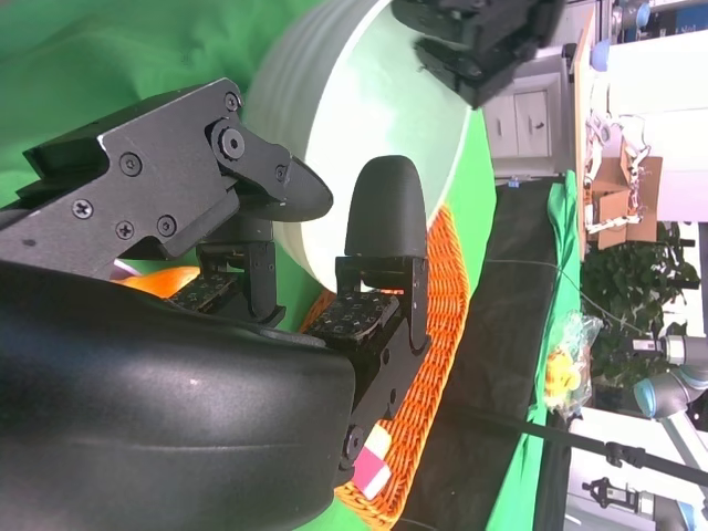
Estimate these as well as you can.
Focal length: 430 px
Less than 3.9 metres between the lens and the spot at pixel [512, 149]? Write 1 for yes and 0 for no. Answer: 1
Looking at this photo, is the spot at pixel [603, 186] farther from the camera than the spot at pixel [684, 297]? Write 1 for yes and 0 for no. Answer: 0
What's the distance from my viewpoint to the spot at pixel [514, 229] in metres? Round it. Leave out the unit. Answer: 1.2
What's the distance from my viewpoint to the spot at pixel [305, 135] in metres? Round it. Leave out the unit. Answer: 0.2
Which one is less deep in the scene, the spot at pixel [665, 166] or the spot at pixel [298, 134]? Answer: spot at pixel [298, 134]
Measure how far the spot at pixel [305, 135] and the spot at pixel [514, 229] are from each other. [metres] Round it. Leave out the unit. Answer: 1.1
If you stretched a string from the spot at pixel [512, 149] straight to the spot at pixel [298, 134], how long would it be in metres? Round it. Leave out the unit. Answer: 2.2
